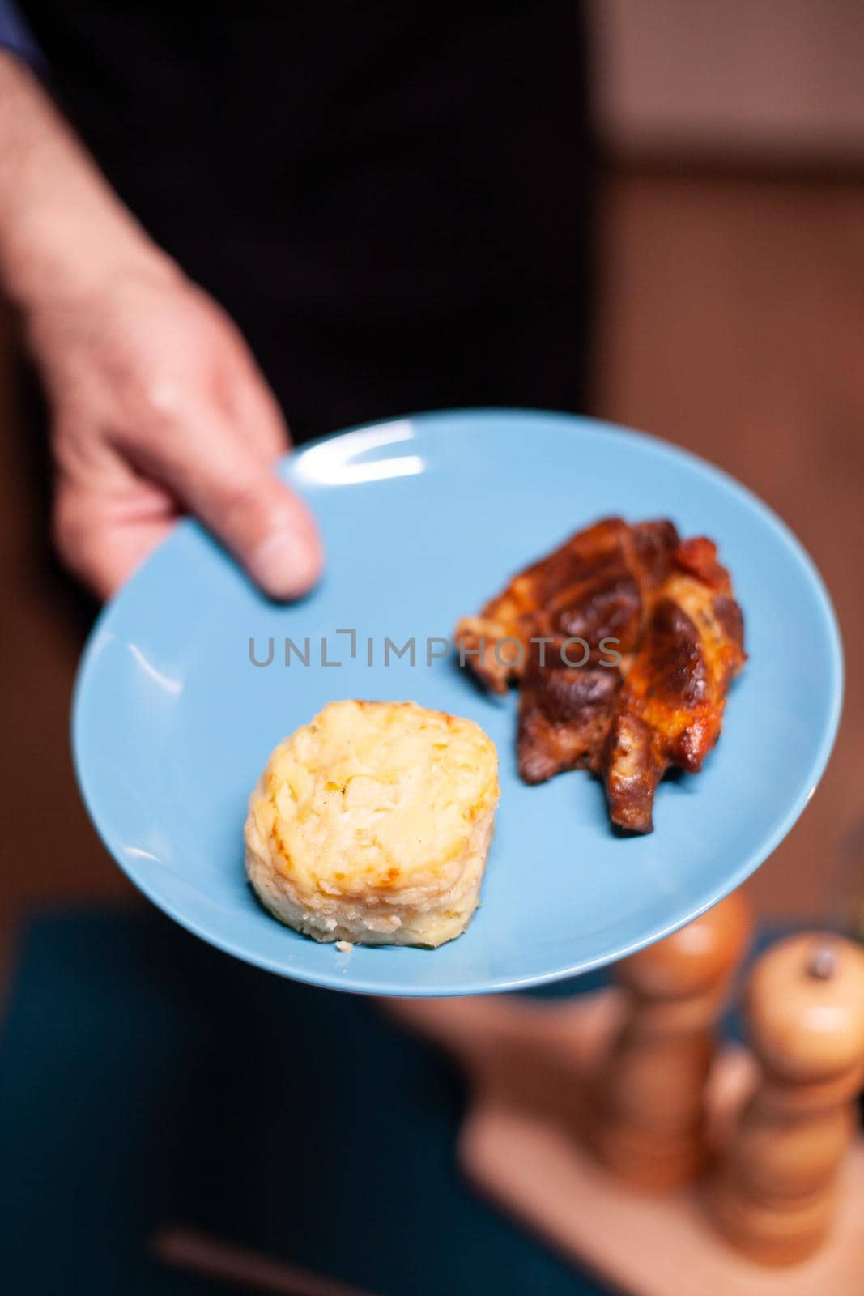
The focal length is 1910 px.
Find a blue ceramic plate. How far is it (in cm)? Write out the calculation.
Pixel: (414, 587)
Edge pixels: (78, 722), (840, 665)
Size in pixels = sqrt((840 - 78)^2 + (722 - 665)^2) = 764 px
Actual size: about 27.3 cm
Distance = focal length * actual size / size in pixels = 1910 * 27.3 / 764 = 68.2 cm
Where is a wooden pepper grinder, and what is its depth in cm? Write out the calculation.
Pixel: (666, 1051)
Edge pixels: (630, 1181), (731, 896)
Size in pixels = sqrt((731 - 630)^2 + (1181 - 896)^2) = 302 px
Actual size: about 11.3 cm
Distance = focal length * actual size / size in pixels = 1910 * 11.3 / 302 = 71.5 cm
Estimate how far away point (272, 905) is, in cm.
62.6
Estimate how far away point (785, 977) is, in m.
0.654
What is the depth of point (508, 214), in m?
1.033
